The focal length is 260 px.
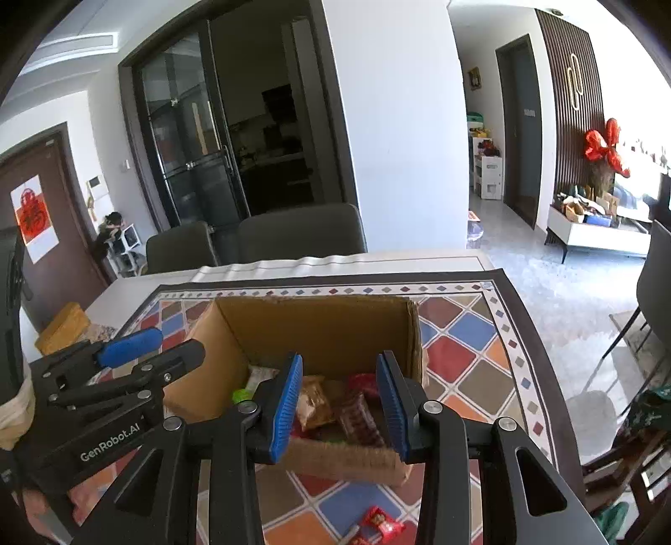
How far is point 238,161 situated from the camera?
1385 mm

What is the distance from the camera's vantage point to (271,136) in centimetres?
299.3

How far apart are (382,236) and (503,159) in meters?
2.534

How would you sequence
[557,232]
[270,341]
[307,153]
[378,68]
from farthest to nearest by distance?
[557,232]
[307,153]
[378,68]
[270,341]

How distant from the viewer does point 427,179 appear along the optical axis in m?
1.165

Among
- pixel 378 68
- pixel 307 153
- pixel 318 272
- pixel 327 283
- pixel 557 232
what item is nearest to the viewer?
pixel 327 283

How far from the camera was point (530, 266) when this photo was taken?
64.73 inches

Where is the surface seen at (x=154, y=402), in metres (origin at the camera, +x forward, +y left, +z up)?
(0.084, 0.081, -0.050)

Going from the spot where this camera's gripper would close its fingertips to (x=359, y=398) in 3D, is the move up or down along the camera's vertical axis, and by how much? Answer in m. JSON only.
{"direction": "down", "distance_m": 0.081}

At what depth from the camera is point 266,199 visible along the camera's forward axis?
3304 millimetres

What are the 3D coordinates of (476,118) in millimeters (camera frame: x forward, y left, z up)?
(2729, -1981, 2463)

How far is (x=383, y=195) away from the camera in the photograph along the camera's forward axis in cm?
125.3

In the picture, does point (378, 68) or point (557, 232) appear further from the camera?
point (557, 232)

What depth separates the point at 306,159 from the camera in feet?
4.742

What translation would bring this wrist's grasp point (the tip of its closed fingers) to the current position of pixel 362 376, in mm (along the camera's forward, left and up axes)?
(171, -27, -69)

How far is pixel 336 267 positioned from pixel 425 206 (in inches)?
34.70

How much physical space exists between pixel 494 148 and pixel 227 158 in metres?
3.166

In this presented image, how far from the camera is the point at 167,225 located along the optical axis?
1671 mm

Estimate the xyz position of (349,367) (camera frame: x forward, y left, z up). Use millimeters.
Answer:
(310, -14, -97)

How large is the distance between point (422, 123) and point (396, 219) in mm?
535

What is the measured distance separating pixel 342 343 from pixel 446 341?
183 mm

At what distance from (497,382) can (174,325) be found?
0.647 metres

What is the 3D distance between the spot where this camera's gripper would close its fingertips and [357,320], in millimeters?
134

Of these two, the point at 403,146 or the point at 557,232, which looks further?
the point at 557,232

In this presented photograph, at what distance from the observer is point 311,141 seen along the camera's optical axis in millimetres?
1363

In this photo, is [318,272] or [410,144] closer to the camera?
[318,272]

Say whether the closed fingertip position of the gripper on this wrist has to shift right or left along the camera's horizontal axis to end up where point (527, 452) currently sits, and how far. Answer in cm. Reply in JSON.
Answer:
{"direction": "right", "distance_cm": 5.6}
